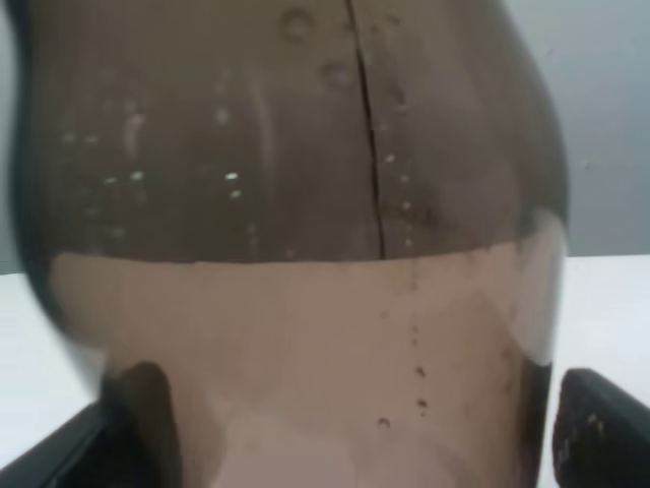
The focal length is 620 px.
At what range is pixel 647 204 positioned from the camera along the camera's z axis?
359mm

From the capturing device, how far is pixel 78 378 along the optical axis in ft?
0.916

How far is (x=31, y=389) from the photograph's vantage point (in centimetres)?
27.6

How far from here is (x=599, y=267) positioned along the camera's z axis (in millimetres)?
295

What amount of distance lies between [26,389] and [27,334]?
0.136ft

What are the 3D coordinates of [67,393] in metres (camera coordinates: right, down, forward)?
(-0.111, 0.067, 0.271)

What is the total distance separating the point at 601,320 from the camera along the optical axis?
0.264 meters

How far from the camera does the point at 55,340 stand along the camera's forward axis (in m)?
0.304

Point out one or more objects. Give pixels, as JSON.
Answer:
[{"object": "bottle", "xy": [305, 204]}]

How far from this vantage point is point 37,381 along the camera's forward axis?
0.918ft

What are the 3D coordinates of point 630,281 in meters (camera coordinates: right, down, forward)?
(0.140, 0.018, 0.284)

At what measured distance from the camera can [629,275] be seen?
0.288 m
